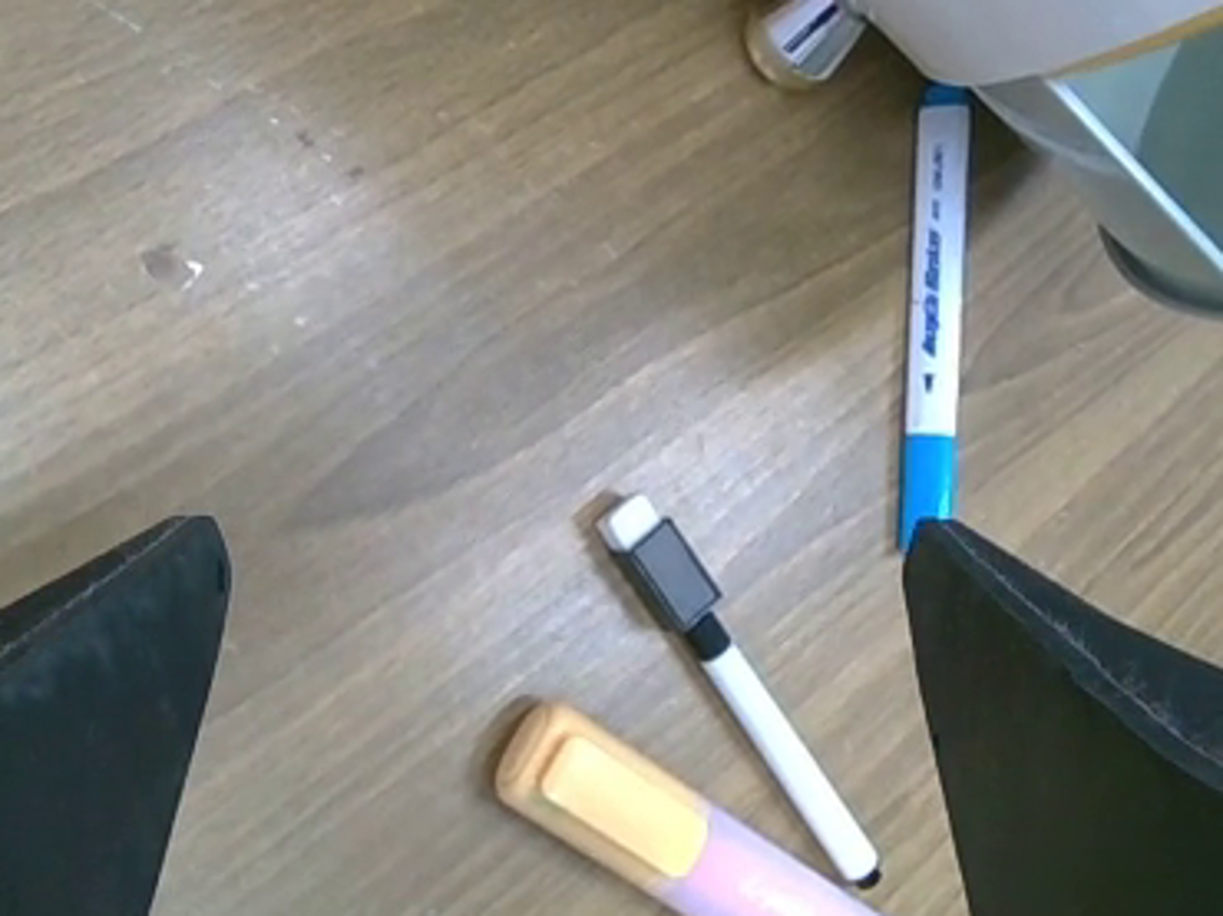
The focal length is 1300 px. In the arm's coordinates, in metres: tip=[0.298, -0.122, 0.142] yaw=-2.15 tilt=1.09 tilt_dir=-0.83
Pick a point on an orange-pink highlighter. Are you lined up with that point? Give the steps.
Orange-pink highlighter: pixel (709, 868)
Going straight down, the gripper lands at: (314, 567)
Error right in the picture ≈ 0.083 m
Error up in the picture ≈ -0.064 m
Picture right, in the arm's axes = (cos(yaw), sin(yaw)) = (cos(-2.15), sin(-2.15)) = (-0.547, -0.837)
Picture up, in the arm's axes = (-sin(yaw), cos(yaw)) = (0.837, -0.547)
Move = error right · picture right + error up · picture up = 0.083 · (-0.547, -0.837) + (-0.064) · (0.837, -0.547) = (-0.099, -0.034) m
New position = tip + move = (0.298, -0.122) + (-0.099, -0.034) = (0.199, -0.156) m
Distance to move = √((-0.099)² + (-0.034)²) = 0.105 m
Lined up (within 0.02 m)? 0.105 ≥ 0.02, so no
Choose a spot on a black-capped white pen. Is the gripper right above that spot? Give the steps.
Black-capped white pen: pixel (735, 686)
Going straight down, the gripper lands at: (314, 567)
Error right in the picture ≈ 0.095 m
Error up in the picture ≈ -0.026 m
Picture right, in the arm's axes = (cos(yaw), sin(yaw)) = (cos(-2.15), sin(-2.15)) = (-0.547, -0.837)
Picture up, in the arm's axes = (-sin(yaw), cos(yaw)) = (0.837, -0.547)
Move = error right · picture right + error up · picture up = 0.095 · (-0.547, -0.837) + (-0.026) · (0.837, -0.547) = (-0.074, -0.065) m
New position = tip + move = (0.298, -0.122) + (-0.074, -0.065) = (0.224, -0.187) m
Distance to move = √((-0.074)² + (-0.065)²) = 0.098 m
Lined up (within 0.02 m)? 0.098 ≥ 0.02, so no
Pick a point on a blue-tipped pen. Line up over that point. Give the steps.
Blue-tipped pen: pixel (933, 352)
Going straight down, the gripper lands at: (314, 567)
Error right in the picture ≈ 0.152 m
Error up in the picture ≈ 0.055 m
Picture right, in the arm's axes = (cos(yaw), sin(yaw)) = (cos(-2.15), sin(-2.15)) = (-0.547, -0.837)
Picture up, in the arm's axes = (-sin(yaw), cos(yaw)) = (0.837, -0.547)
Move = error right · picture right + error up · picture up = 0.152 · (-0.547, -0.837) + 0.055 · (0.837, -0.547) = (-0.037, -0.157) m
New position = tip + move = (0.298, -0.122) + (-0.037, -0.157) = (0.261, -0.279) m
Distance to move = √((-0.037)² + (-0.157)²) = 0.161 m
Lined up to begin with (within 0.02 m)? 0.161 ≥ 0.02, so no
